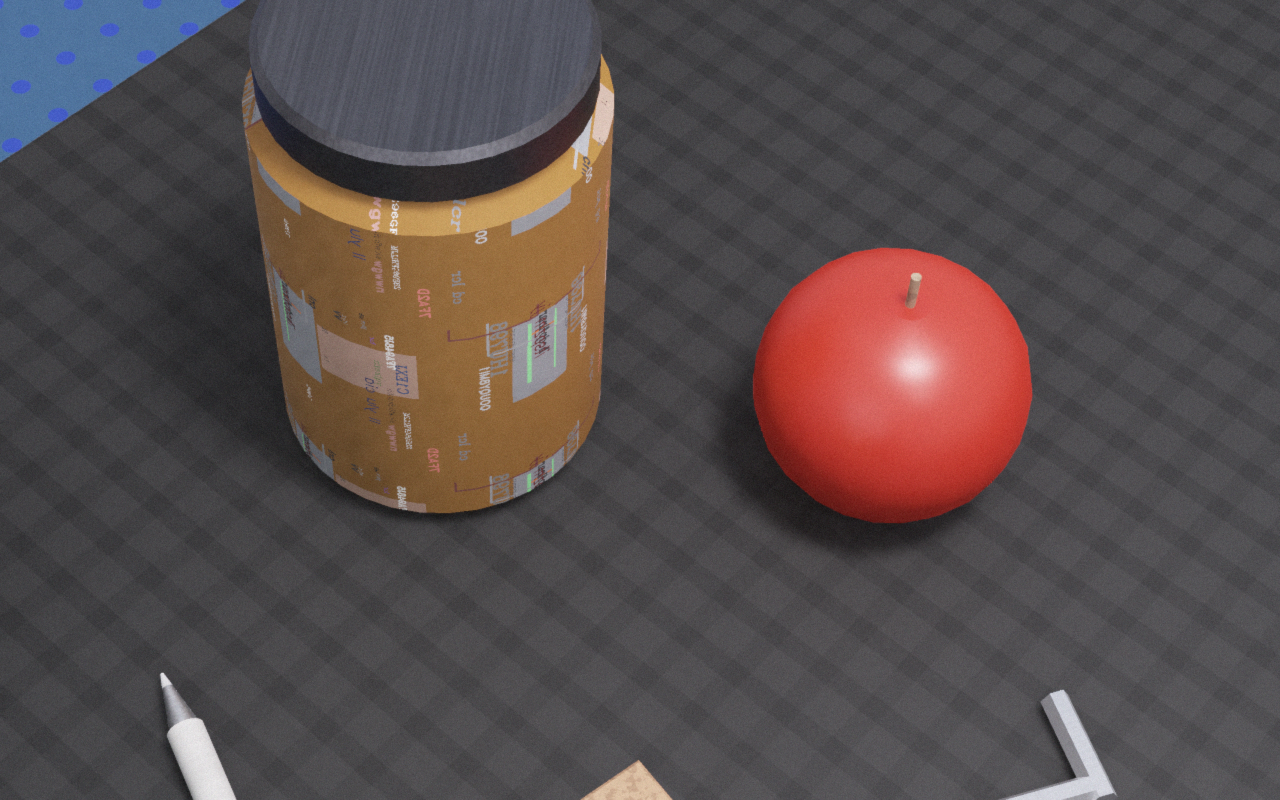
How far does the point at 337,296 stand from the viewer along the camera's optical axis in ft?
1.540

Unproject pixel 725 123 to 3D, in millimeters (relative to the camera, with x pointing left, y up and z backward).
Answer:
(-25, 82, -625)

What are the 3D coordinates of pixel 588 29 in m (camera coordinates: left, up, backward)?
(0.011, 0.080, -0.457)

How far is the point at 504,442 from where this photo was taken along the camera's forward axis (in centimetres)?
51.2

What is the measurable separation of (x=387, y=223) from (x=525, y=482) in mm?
106

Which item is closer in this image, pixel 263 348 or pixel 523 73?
pixel 523 73

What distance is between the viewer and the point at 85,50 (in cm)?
162.5

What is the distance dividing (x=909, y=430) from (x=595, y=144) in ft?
0.335

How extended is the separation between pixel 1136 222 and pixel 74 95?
115.5cm

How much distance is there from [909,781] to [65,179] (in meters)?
0.292

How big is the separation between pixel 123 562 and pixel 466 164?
15.6 cm

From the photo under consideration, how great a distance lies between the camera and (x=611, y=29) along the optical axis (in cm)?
64.6

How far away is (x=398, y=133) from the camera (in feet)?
1.431

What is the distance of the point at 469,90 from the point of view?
0.445 metres

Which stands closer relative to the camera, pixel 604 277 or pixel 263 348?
pixel 604 277

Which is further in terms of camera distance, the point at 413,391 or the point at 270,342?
the point at 270,342

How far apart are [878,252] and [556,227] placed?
0.317 ft

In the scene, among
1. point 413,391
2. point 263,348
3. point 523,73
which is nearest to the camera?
point 523,73

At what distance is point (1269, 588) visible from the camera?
1.753 ft

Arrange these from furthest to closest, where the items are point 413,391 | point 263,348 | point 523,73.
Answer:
point 263,348
point 413,391
point 523,73

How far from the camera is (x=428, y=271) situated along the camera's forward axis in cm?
45.5

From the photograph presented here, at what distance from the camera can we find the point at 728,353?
0.572 meters

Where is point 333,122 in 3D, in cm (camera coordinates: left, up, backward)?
(6.4, 5.8, -43.7)
